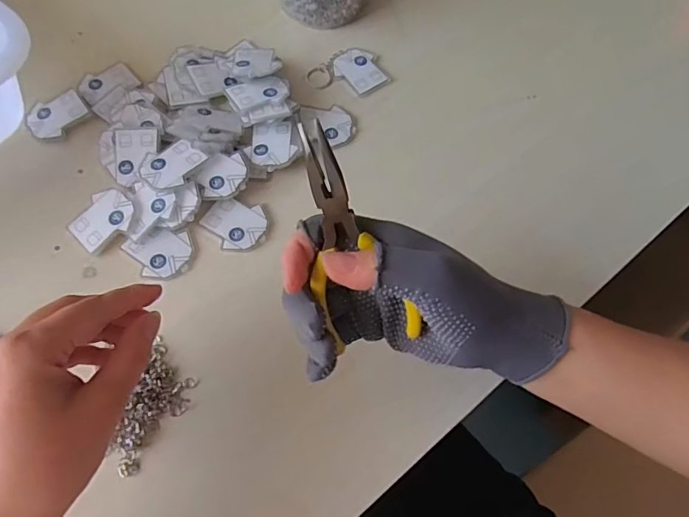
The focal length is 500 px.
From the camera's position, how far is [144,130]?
16.71 inches

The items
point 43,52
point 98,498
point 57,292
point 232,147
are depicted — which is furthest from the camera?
point 43,52

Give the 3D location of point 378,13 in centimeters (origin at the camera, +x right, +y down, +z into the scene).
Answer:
(3.5, -25.8, 52.6)

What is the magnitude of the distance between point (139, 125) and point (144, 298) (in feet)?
0.659

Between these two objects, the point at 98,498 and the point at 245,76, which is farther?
the point at 245,76

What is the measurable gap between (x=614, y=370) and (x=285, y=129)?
31.0 centimetres

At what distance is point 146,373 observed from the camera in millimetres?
348

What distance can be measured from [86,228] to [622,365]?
385 mm

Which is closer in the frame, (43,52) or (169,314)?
(169,314)

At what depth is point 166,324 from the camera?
0.371 metres

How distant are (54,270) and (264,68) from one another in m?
0.238

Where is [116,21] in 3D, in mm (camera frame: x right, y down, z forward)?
(-228, -237, 498)

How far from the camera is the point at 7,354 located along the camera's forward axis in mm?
222

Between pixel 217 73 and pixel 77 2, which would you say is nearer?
pixel 217 73

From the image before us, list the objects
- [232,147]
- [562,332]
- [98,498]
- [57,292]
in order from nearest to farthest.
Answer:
1. [562,332]
2. [98,498]
3. [57,292]
4. [232,147]

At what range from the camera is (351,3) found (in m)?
0.506

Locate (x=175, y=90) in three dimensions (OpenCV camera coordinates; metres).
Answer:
(-0.152, -0.151, 0.447)

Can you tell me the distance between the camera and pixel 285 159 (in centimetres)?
42.2

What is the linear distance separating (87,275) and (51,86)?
0.197 m

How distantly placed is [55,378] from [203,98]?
294 mm

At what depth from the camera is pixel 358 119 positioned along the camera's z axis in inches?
18.12

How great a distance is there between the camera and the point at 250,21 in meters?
0.507

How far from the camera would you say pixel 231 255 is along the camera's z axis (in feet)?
1.294
